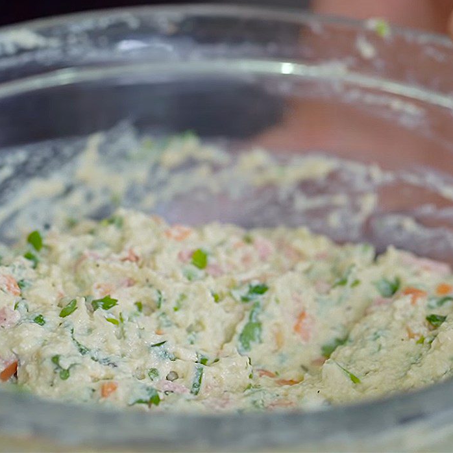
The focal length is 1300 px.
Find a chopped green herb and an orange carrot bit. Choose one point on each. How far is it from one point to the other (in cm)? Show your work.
Chopped green herb: pixel (250, 330), depth ~ 41.3 cm
Orange carrot bit: pixel (303, 326), depth ~ 42.4 cm
Offset in the image plane ~ 1.8 cm
Depth offset = 42.4 - 41.3 = 1.1 cm
Distance = sqrt(offset in the image plane**2 + depth offset**2) = sqrt(1.8**2 + 1.1**2) = 2.1 cm
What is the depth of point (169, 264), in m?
0.428
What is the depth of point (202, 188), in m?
0.518
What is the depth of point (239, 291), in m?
0.427
